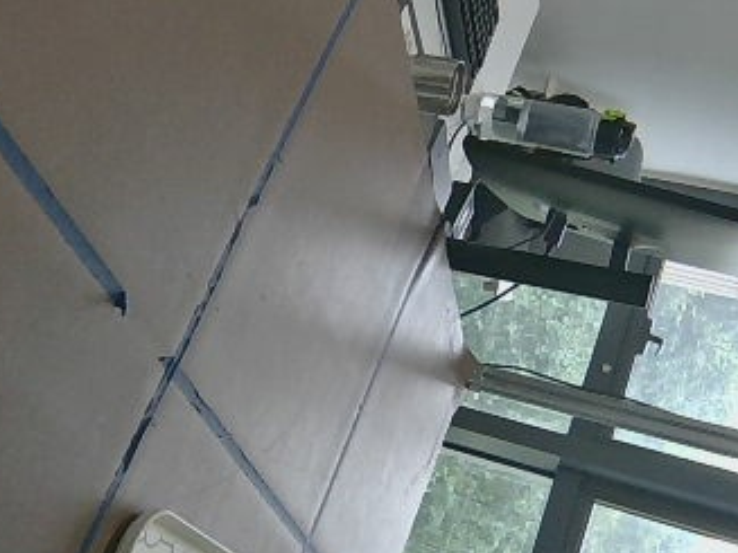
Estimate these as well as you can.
Could you figure out which of the point at (384, 93) and the point at (651, 253) is farther away?
[A] the point at (384, 93)
[B] the point at (651, 253)
[B]
Is it more than 57 in from the camera to the point at (190, 296)?
[A] No
[B] Yes
[A]
Depth of the point at (170, 247) from the viewer?
[A] 25.6 in
[B] 14.4 in
[A]
If I'm looking through this camera, how far away is the point at (378, 472)?
[A] 85.2 in
[B] 47.4 in
[C] 26.4 in
[B]
Report the depth value at the point at (703, 206).
[A] 40.6 in
[B] 26.7 in
[C] 61.9 in
[A]
Range to the point at (470, 10)?
[A] 55.3 in
[B] 29.8 in
[A]
How far is the point at (470, 10) away from the point at (651, 253)?
[A] 11.0 in
[B] 15.7 in
[C] 7.7 in
[B]
Next, the distance between the point at (170, 247) and the point at (378, 472).
[A] 11.4 in
[B] 24.5 in
[C] 52.7 in
[D] 113.4 in
[B]
